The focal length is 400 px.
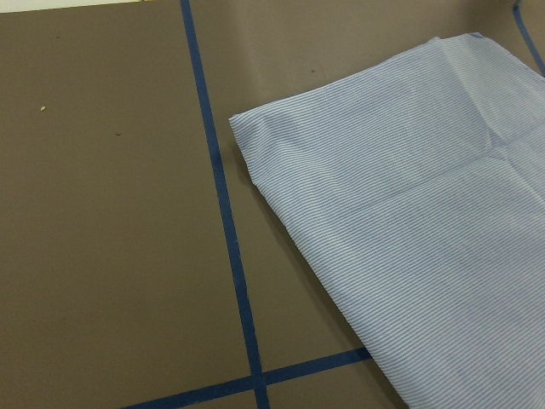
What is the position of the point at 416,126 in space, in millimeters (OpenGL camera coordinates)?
(150, 84, -412)

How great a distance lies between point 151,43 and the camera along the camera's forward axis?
412 millimetres

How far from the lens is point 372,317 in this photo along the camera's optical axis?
1.098 ft

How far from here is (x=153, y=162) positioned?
0.368 meters

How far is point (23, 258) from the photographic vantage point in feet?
1.072

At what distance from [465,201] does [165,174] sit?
0.289 meters

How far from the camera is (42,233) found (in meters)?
0.335

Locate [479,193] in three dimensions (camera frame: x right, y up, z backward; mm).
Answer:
(206, 13, -394)

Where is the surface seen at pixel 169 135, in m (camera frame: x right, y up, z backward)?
(-0.099, 0.069, -0.379)

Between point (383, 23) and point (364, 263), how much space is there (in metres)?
0.286

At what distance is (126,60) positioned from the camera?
401 millimetres

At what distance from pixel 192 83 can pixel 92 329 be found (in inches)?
9.73

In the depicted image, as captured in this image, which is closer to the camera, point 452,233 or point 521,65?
point 452,233

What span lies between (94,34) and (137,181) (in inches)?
6.83

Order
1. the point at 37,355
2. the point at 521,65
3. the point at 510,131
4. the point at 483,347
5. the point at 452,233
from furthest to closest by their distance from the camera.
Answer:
the point at 521,65
the point at 510,131
the point at 452,233
the point at 483,347
the point at 37,355

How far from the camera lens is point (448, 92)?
17.08 inches

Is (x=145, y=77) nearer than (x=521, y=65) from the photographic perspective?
Yes

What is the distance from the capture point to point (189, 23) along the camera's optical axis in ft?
1.396

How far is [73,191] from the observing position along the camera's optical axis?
0.350 meters

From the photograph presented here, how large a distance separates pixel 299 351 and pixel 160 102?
0.871ft

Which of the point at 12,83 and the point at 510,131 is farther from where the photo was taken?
the point at 510,131

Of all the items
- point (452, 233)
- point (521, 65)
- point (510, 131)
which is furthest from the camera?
point (521, 65)

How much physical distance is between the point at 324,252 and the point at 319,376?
0.335ft
